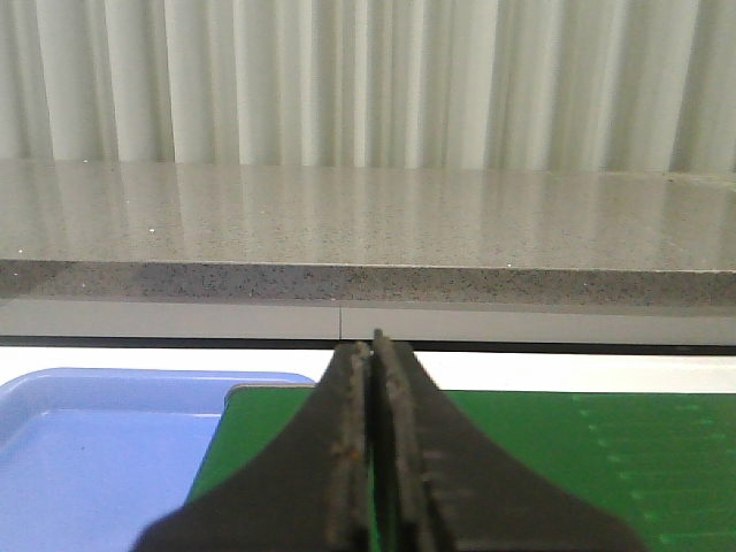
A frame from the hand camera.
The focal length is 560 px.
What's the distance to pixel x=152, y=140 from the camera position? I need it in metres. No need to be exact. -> Depth: 1.07 m.
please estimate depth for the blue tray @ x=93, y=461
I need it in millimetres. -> Somewhere near 415 mm.
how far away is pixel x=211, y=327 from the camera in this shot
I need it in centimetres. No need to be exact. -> About 60 cm.
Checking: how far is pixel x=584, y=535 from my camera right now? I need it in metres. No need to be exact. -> I'd estimate 0.06 m.
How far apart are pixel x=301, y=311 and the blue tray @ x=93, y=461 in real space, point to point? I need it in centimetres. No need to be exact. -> ~24 cm
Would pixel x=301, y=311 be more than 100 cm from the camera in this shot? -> nope
